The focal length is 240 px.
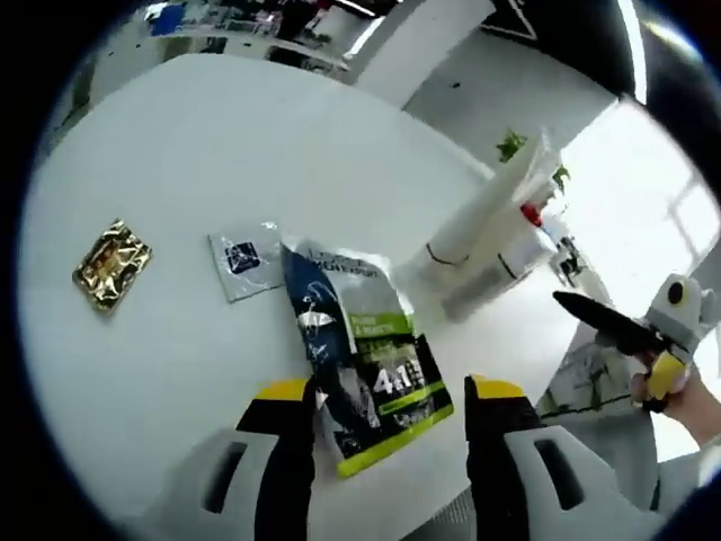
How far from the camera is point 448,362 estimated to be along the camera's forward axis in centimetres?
20.2

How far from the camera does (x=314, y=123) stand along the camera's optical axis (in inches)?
13.49

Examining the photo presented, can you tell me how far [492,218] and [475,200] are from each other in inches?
0.83

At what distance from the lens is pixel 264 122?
26.5cm

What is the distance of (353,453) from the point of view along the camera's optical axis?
0.11m

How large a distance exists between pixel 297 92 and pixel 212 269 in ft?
1.72

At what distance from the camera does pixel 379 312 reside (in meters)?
0.18

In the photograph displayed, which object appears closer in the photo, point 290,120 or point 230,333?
point 230,333

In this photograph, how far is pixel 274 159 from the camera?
23.0 cm

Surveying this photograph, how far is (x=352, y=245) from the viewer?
0.22 meters

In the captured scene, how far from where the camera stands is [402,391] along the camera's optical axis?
0.494ft

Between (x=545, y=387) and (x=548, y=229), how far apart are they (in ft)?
2.08

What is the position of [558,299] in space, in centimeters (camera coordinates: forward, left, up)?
(19.9, -18.0, -2.2)

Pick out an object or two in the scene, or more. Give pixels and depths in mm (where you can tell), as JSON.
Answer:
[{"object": "green-and-navy pouch", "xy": [366, 372], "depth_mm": 144}, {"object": "worktop", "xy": [169, 169]}, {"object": "tube", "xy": [490, 214], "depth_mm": 181}, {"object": "gold sachet", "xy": [110, 266]}, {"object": "small clear sachet", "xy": [246, 259]}]

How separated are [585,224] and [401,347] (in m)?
2.36

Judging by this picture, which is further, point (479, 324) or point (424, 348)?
point (479, 324)

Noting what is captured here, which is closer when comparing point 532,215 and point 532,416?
point 532,416

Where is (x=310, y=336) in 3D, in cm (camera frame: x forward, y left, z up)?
(13.8, 4.5, -3.6)
